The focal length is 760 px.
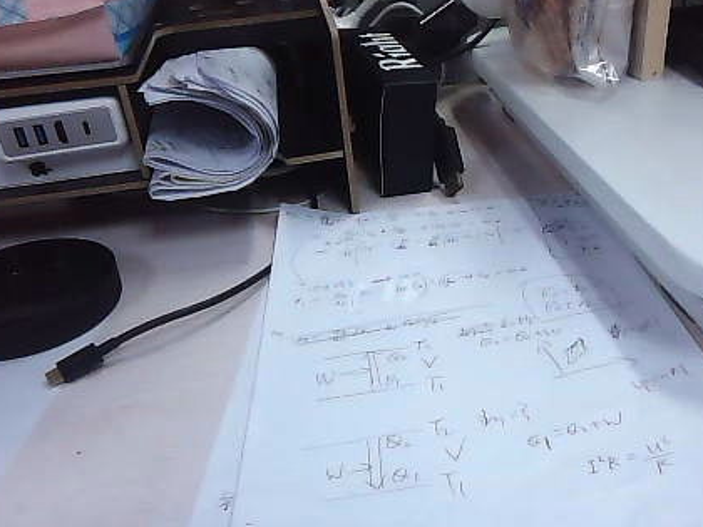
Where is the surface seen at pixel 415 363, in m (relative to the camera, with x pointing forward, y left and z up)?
(0.366, -0.031, -0.049)

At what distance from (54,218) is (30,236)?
0.026m

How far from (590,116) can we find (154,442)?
0.323 metres

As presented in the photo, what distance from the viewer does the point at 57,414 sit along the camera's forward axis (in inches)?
14.36

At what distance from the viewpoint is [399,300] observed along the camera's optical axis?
0.417m

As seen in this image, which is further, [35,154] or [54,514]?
[35,154]

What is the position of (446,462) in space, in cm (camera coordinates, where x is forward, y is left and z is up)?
(30.6, -3.8, -8.1)

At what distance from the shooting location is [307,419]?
33.8 centimetres

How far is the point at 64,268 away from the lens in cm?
46.5

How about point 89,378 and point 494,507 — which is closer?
point 494,507

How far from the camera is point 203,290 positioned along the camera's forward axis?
45.0 centimetres

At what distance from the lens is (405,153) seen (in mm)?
519

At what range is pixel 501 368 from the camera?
0.354 metres

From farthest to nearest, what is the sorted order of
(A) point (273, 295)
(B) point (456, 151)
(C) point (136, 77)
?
1. (B) point (456, 151)
2. (C) point (136, 77)
3. (A) point (273, 295)

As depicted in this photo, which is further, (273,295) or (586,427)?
(273,295)

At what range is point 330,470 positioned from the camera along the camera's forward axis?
31.0 centimetres

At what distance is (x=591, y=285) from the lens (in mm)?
410

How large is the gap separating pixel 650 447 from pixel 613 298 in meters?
0.113

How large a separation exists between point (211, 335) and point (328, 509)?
14.5cm

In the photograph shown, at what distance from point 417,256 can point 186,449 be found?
0.185 meters

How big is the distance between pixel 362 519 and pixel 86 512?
0.110m

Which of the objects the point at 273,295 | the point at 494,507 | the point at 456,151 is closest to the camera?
the point at 494,507

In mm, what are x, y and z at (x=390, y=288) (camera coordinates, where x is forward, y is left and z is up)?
(429, -22, -14)
